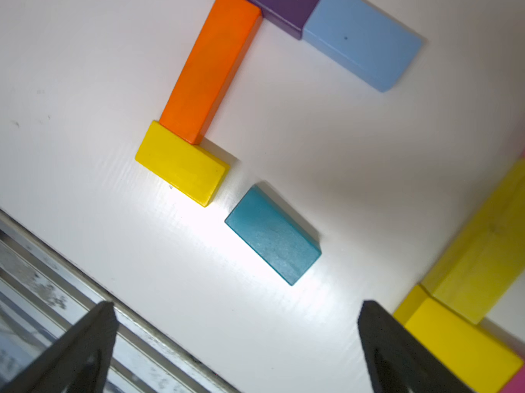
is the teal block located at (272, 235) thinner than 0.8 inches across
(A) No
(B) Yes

A

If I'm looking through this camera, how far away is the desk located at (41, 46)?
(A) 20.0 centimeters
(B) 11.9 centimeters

A

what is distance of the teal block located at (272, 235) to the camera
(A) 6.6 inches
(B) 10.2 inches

A

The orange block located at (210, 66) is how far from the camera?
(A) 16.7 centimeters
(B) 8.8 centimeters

A

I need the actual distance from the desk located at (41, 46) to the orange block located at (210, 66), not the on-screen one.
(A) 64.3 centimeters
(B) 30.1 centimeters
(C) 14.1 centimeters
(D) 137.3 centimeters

C

